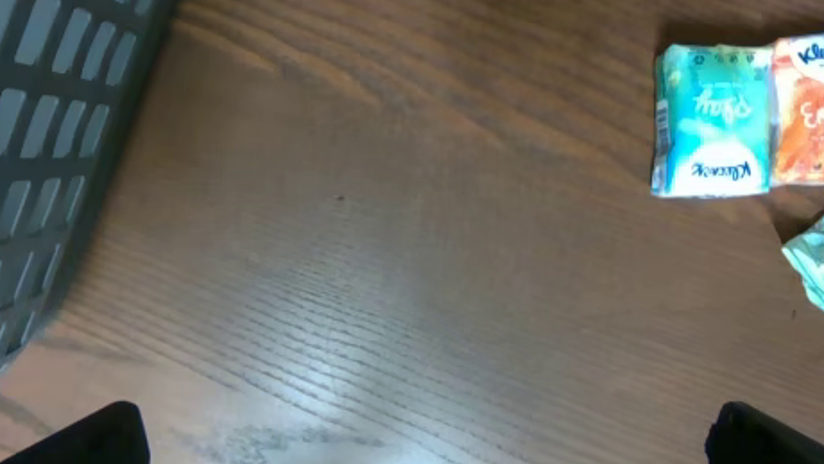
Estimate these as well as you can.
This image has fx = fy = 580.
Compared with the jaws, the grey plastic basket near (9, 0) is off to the left.
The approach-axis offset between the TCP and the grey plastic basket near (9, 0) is 5.0 in.
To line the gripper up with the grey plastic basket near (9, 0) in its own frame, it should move 5.2 in to the left and 2.3 in up.
